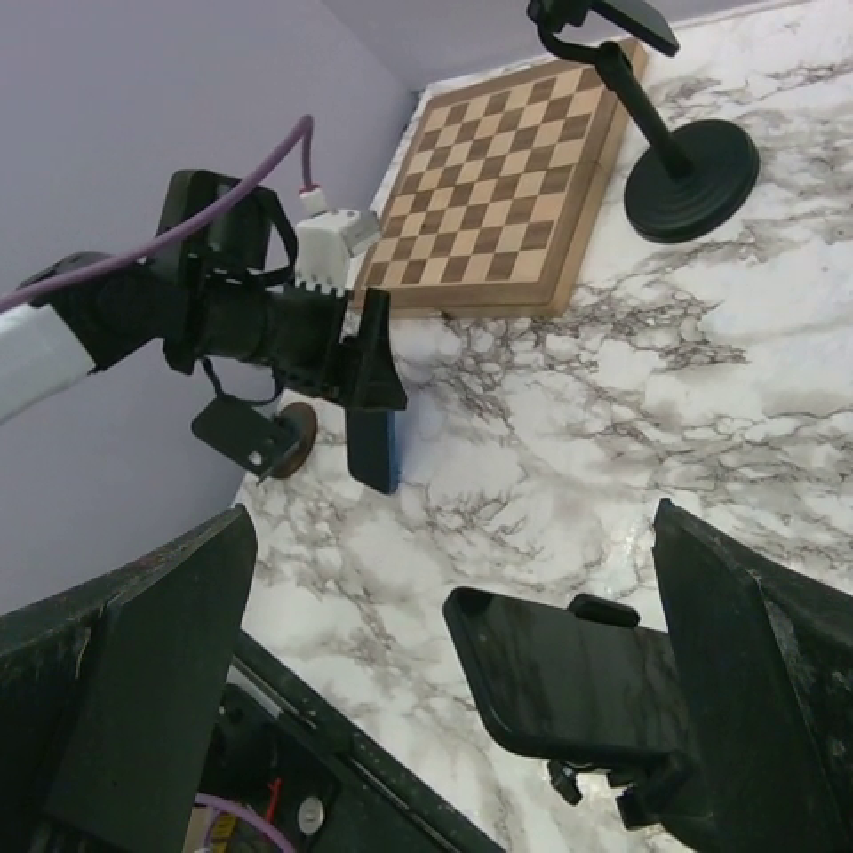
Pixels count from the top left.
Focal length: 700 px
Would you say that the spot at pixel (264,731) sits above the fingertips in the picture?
no
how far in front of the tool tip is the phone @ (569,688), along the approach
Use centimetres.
0.5
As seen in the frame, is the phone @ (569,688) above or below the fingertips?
below
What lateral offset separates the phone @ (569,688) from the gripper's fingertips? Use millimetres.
37 right
